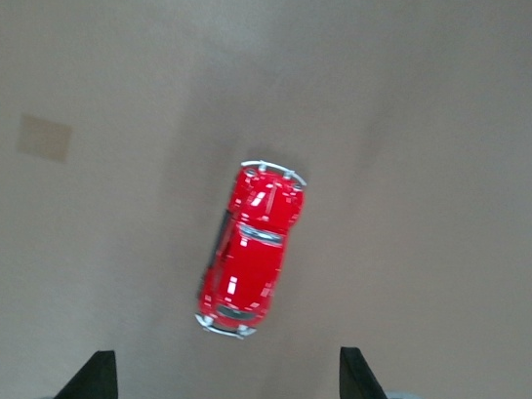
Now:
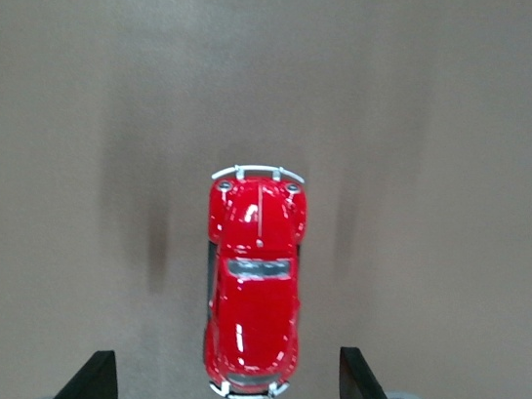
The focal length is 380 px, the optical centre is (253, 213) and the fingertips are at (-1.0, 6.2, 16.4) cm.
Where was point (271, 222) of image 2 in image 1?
[277, 207]
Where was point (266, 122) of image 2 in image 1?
[289, 136]
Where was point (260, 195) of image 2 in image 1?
[274, 186]
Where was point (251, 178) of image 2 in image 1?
[270, 172]
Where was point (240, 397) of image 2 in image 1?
[216, 330]
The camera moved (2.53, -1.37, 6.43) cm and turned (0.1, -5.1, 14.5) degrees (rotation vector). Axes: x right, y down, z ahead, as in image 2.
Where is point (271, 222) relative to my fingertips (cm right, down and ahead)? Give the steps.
Same point in image 1: (277, 207)
Lens distortion: small
Without the rotation = (277, 207) rotated by (-0.1, 5.1, -14.5) degrees = (309, 197)
Shift in x = 309 - 271 = 38 px
Pixels from centre = 309 - 253 = 56 px
Depth = (focal length × move right - pixels from centre × move ahead) / shift = (380 × 2.53 - 56 × 6.43) / 38 = (961.4 - 360.08) / 38 = 601.32 / 38 = 15.8 cm
Right of the camera = (x - centre x) × depth / focal length = (271 - 253) × 15.8 / 380 = 0.7 cm
Down from the camera = (y - centre y) × depth / focal length = (222 - 213) × 15.8 / 380 = 0.4 cm
Offset = (right, down, depth) - fingertips = (0.7, 0.4, 15.8) - (-1.0, 6.2, 16.4) = (1.7, -5.8, -0.6) cm
Would the fingertips close on that exact spot? no
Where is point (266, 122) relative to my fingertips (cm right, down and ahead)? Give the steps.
Same point in image 1: (289, 136)
Lens distortion: small
Without the rotation = (289, 136) rotated by (-0.1, 5.1, -14.5) degrees = (302, 125)
Shift in x = 302 - 266 = 36 px
Pixels from centre = 302 - 253 = 49 px
Depth = (focal length × move right - pixels from centre × move ahead) / shift = (380 × 2.53 - 49 × 6.43) / 36 = (961.4 - 315.07) / 36 = 646.33 / 36 = 18.0 cm
Right of the camera = (x - centre x) × depth / focal length = (266 - 253) × 18.0 / 380 = 0.6 cm
Down from the camera = (y - centre y) × depth / focal length = (122 - 213) × 18.0 / 380 = -4.3 cm
Offset = (right, down, depth) - fingertips = (0.6, -4.3, 18.0) - (-1.0, 6.2, 16.4) = (1.6, -10.5, 1.6) cm
Would the fingertips close on that exact spot? no
